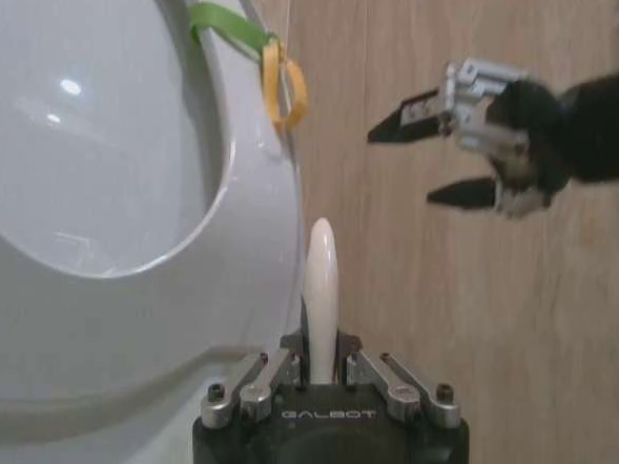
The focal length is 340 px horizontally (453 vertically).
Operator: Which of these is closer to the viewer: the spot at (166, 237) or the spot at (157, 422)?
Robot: The spot at (157, 422).
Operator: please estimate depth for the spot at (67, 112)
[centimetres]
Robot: 28.7 cm.
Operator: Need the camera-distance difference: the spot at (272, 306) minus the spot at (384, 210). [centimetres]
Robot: -30.1 cm.
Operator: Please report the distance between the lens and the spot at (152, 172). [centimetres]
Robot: 33.2 cm.
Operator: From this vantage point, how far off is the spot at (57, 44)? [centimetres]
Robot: 29.0 cm.
